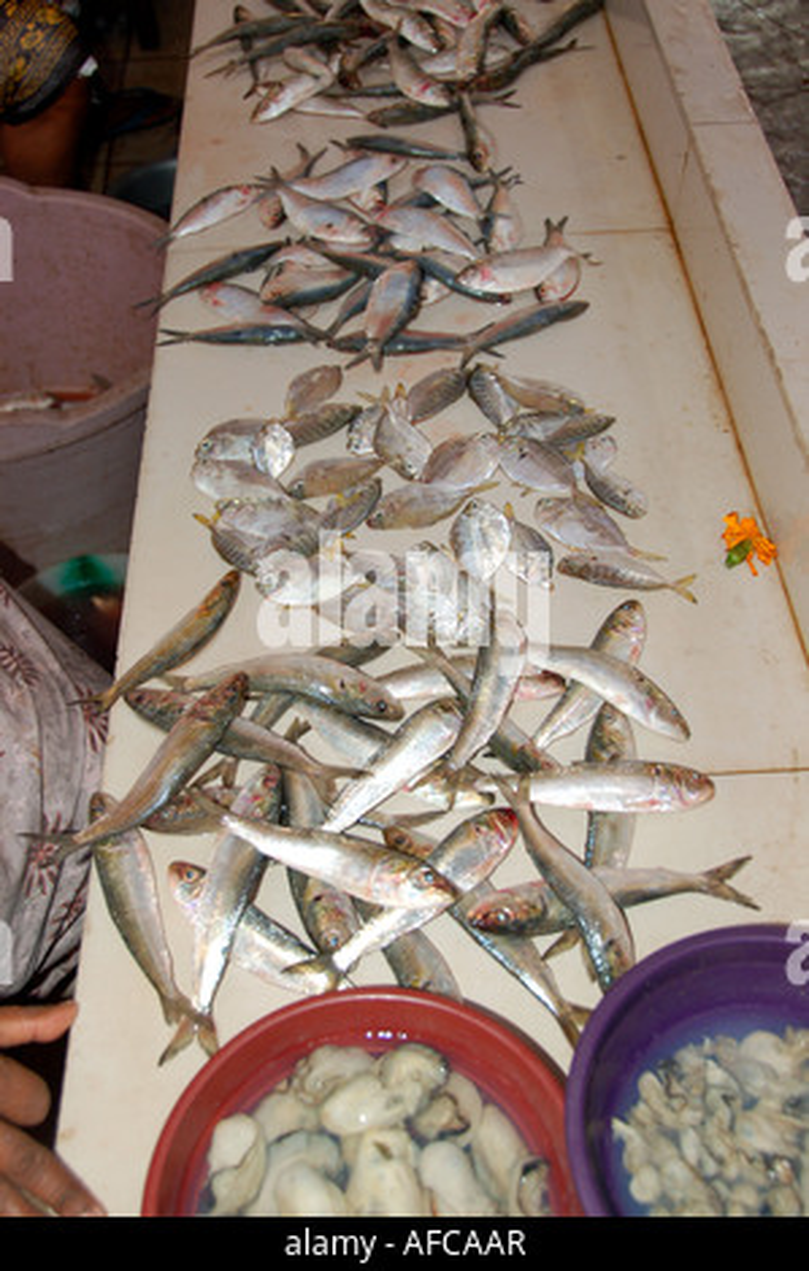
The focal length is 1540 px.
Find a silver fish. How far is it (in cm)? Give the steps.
Position in the image: (618, 882)
Edge pixels: (469, 915), (748, 861)
Size in the image = √((748 - 469)² + (915 - 861)²) = 284 px
Actual size ≈ 17.8 cm
Depth = focal length · actual size / size in the image = 1540 · 17.8 / 284 = 96.5 cm
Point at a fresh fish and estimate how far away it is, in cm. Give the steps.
Position in the image: (228, 896)
Edge pixels: (190, 1039), (263, 769)
Size in the image = √((263 - 190)² + (1039 - 769)²) = 280 px
Actual size ≈ 17.7 cm
Depth = focal length · actual size / size in the image = 1540 · 17.7 / 280 = 97.3 cm
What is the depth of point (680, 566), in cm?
115.7
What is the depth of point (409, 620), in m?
1.114
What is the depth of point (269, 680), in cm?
107.6
